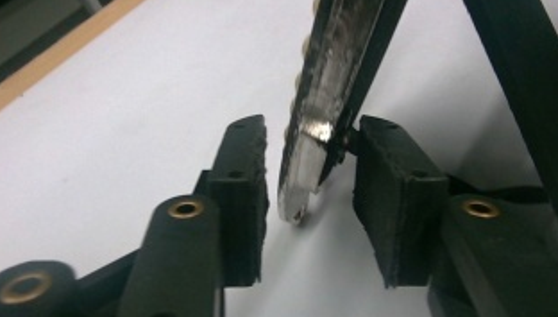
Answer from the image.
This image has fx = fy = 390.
<question>If you stretched a string from the spot at pixel <176, 210> straight to the spot at pixel <279, 126>, how long would it be?
[a] 15 centimeters [b] 31 centimeters</question>
<answer>a</answer>
<question>Say which is nearer to the lens: the spot at pixel <143, 228> or the spot at pixel <122, 110>.
[a] the spot at pixel <143, 228> [b] the spot at pixel <122, 110></question>
<answer>a</answer>
<question>Where along the depth axis is the spot at pixel <131, 147>, counting from the camera?
[a] 12 centimeters [b] 99 centimeters [c] 24 centimeters [d] 49 centimeters</question>
<answer>c</answer>
